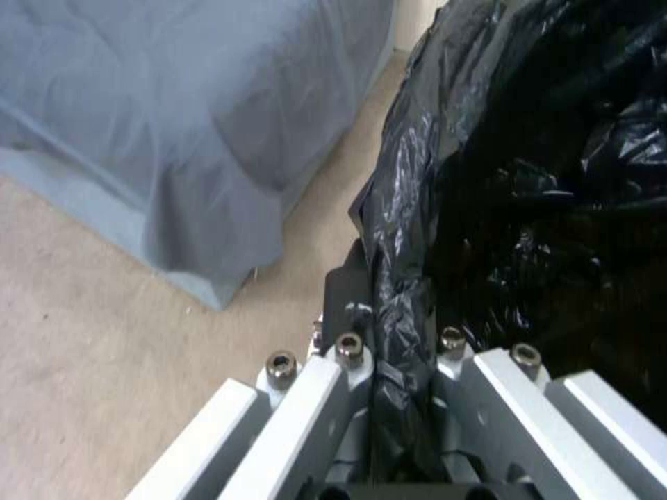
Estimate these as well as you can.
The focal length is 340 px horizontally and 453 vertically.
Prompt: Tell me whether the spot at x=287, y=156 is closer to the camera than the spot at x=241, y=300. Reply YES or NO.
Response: YES.

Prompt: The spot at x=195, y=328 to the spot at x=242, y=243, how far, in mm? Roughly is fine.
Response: 205 millimeters.

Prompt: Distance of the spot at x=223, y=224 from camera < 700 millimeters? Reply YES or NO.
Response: YES.

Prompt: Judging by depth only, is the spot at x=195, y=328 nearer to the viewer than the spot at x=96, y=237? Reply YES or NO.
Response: YES.

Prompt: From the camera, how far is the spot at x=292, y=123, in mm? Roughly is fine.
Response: 504 millimeters.

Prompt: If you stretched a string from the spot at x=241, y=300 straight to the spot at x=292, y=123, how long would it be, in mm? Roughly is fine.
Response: 246 millimeters.

